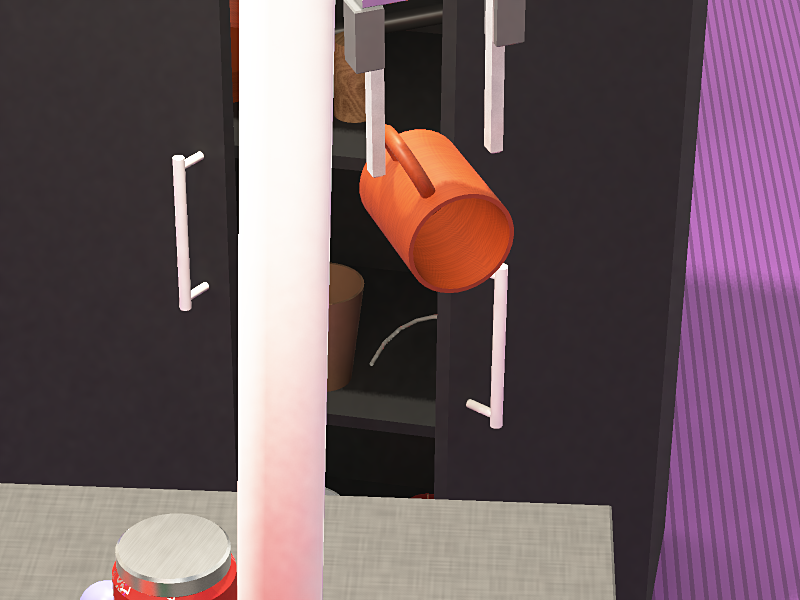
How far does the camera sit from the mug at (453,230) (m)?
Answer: 1.46
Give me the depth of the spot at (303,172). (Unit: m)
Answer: 0.98
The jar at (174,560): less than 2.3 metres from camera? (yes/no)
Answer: Yes.
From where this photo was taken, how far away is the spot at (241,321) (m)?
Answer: 1.02
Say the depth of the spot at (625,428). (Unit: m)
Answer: 2.22
